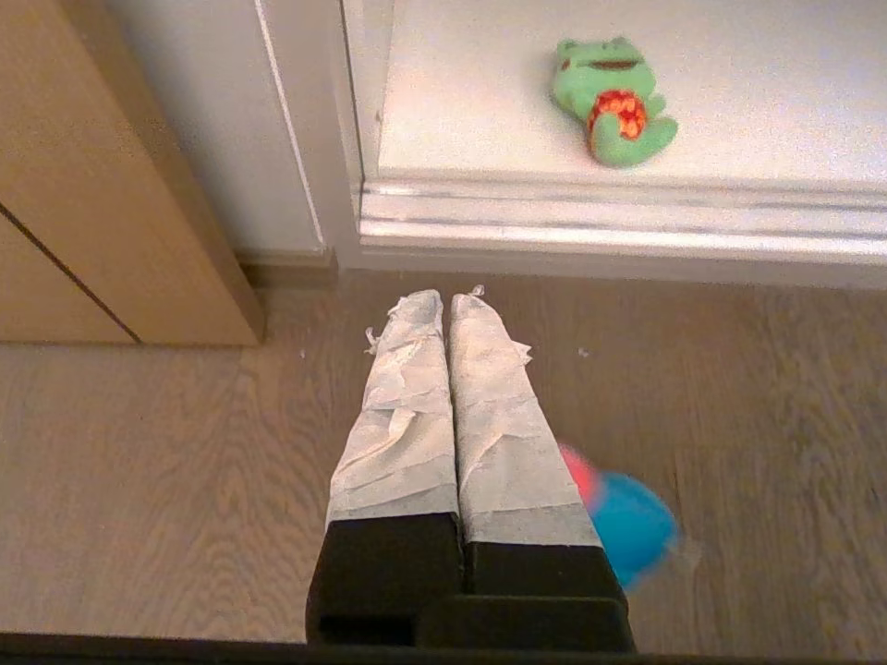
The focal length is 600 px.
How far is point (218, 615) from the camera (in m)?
0.638
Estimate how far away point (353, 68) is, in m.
0.637
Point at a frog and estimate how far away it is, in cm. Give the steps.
Position in the image: (603, 79)
Edge pixels: (573, 40), (651, 156)
Size in pixels = √((651 − 573)² + (156 − 40)²) = 140 px
Physical size ≈ 17.5 cm
Distance from the camera = focal length × physical size ÷ size in pixels = 600 × 17.5 ÷ 140 = 75.0 cm
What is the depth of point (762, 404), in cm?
70.1
